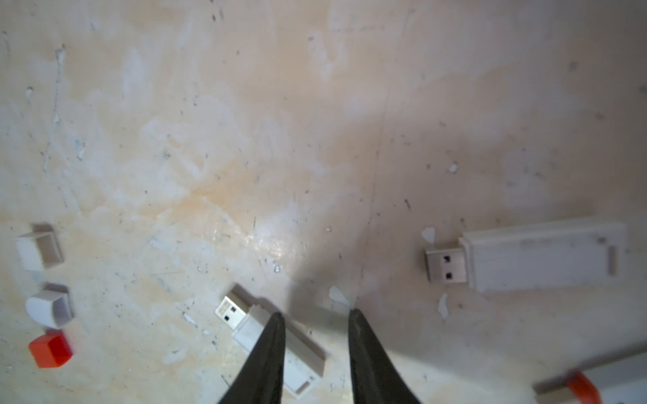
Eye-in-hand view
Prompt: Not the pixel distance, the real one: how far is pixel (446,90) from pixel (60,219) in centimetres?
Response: 18.6

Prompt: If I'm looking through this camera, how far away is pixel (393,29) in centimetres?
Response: 7.3

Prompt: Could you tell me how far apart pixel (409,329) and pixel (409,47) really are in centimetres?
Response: 9.8

